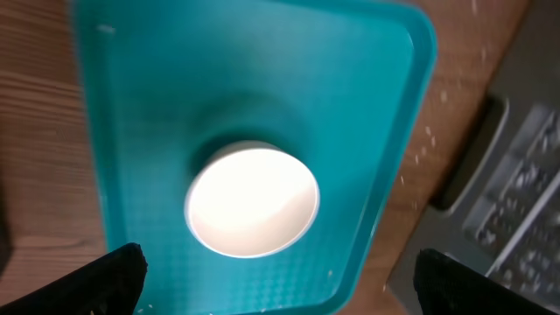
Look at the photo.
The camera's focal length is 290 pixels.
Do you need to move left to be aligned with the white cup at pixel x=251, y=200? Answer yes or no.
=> Yes
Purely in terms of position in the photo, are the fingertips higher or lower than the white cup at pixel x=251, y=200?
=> Lower
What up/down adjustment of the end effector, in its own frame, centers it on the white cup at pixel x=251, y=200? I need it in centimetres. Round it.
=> 8 cm down
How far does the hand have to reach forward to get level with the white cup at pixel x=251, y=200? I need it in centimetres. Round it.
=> 15 cm
